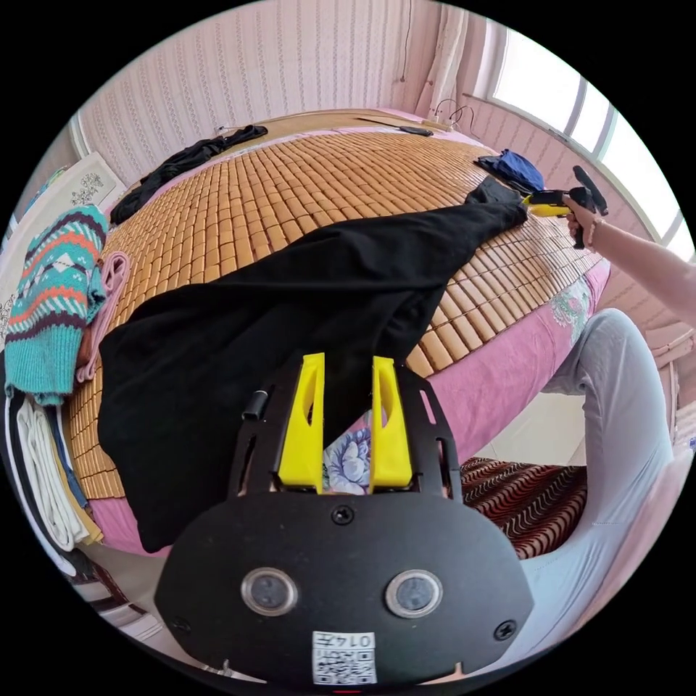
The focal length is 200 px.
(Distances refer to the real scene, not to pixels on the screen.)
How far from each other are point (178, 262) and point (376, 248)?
0.343 meters

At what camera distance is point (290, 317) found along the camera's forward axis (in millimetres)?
218

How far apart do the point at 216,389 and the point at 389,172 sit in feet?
1.926

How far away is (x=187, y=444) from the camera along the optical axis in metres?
0.166

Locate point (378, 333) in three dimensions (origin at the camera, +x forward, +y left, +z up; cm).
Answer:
(21.3, -2.9, 2.3)

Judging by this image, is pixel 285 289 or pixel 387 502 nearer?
pixel 387 502

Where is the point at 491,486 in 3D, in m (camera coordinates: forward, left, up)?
(0.392, -0.372, -0.345)

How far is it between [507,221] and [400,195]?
0.239 m

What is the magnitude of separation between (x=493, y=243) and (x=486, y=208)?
3.00 inches

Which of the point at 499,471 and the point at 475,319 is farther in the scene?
the point at 499,471

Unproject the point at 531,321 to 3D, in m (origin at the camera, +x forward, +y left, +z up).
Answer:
(0.242, -0.283, 0.052)

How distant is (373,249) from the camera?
0.226m

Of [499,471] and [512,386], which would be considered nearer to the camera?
[512,386]

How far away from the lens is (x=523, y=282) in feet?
0.875

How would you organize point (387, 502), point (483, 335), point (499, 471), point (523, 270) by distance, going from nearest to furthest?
point (387, 502) → point (483, 335) → point (523, 270) → point (499, 471)

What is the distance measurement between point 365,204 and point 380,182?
129 mm

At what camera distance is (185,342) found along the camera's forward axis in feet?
0.650

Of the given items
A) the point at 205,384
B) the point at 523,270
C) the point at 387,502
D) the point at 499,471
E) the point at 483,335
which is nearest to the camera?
the point at 387,502

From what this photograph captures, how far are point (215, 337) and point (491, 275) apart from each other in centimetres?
39.9

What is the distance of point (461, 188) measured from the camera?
0.377 metres

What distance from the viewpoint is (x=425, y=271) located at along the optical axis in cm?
23.8

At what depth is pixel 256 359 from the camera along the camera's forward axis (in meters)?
0.203

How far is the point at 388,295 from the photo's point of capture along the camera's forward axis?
0.226 m
